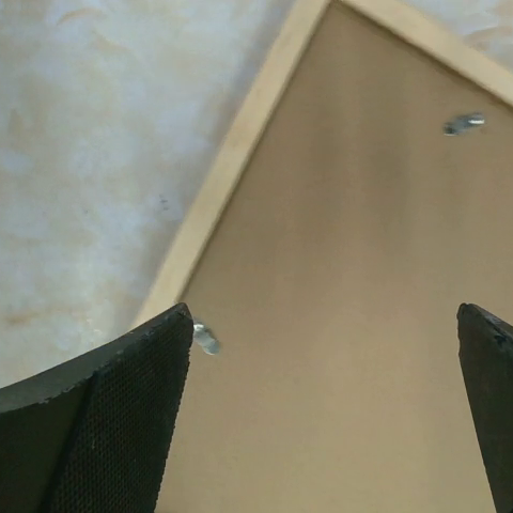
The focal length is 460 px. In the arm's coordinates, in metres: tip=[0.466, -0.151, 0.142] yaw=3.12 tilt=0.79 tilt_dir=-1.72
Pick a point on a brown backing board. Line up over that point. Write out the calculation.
Brown backing board: at (391, 221)
Going straight down, the gripper lands at: (299, 274)
Error right in the picture ≈ 0.052 m
Error up in the picture ≈ 0.030 m
Picture right, in the arm's axes = (cos(yaw), sin(yaw)) = (cos(3.12), sin(3.12)) = (-1.000, 0.022)
Picture up, in the arm's axes = (-sin(yaw), cos(yaw)) = (-0.022, -1.000)
Move = error right · picture right + error up · picture up = 0.052 · (-1.000, 0.022) + 0.030 · (-0.022, -1.000) = (-0.053, -0.029) m
New position = tip + move = (0.466, -0.151) + (-0.053, -0.029) = (0.413, -0.180) m
Length of the move = √((-0.053)² + (-0.029)²) = 0.060 m
Lined up to begin with (within 0.02 m)? 0.060 ≥ 0.02, so no
